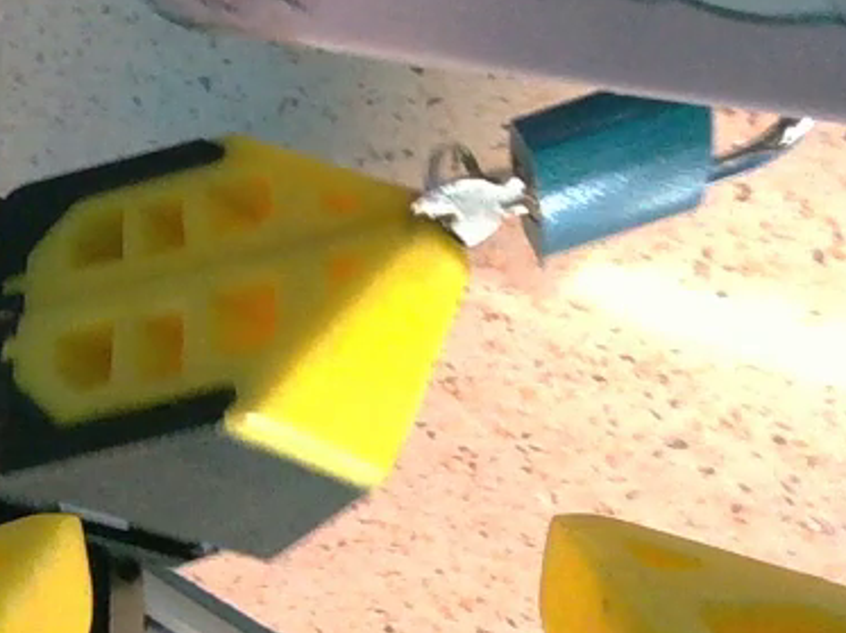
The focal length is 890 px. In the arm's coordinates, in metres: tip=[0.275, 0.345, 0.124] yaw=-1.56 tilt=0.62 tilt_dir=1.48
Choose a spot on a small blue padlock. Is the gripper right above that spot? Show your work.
Small blue padlock: at (613, 169)
Going straight down, the gripper lands at: (640, 222)
Error right in the picture ≈ 0.009 m (measured in the arm's xy plane; from this camera angle, the point appears left of the landing spot)
Error up in the picture ≈ 0.030 m
Picture right, in the arm's axes = (cos(yaw), sin(yaw)) = (cos(-1.56), sin(-1.56)) = (0.011, -1.000)
Picture up, in the arm's axes = (-sin(yaw), cos(yaw)) = (1.000, 0.011)
Move = error right · picture right + error up · picture up = 0.009 · (0.011, -1.000) + 0.030 · (1.000, 0.011) = (0.030, -0.009) m
Goal = tip + move = (0.275, 0.345) + (0.030, -0.009) = (0.305, 0.336) m
Distance to move = √(0.030² + (-0.009)²) = 0.031 m
Lined up (within 0.02 m)? 0.031 ≥ 0.02, so no
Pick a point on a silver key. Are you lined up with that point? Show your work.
Silver key: at (477, 212)
Going straight down, the gripper lands at: (640, 222)
Error right in the picture ≈ -0.006 m
Error up in the picture ≈ 0.023 m
Picture right, in the arm's axes = (cos(yaw), sin(yaw)) = (cos(-1.56), sin(-1.56)) = (0.011, -1.000)
Picture up, in the arm's axes = (-sin(yaw), cos(yaw)) = (1.000, 0.011)
Move = error right · picture right + error up · picture up = -0.006 · (0.011, -1.000) + 0.023 · (1.000, 0.011) = (0.023, 0.006) m
Goal = tip + move = (0.275, 0.345) + (0.023, 0.006) = (0.298, 0.351) m
Distance to move = √(0.023² + 0.006²) = 0.024 m
Lined up (within 0.02 m)? 0.024 ≥ 0.02, so no
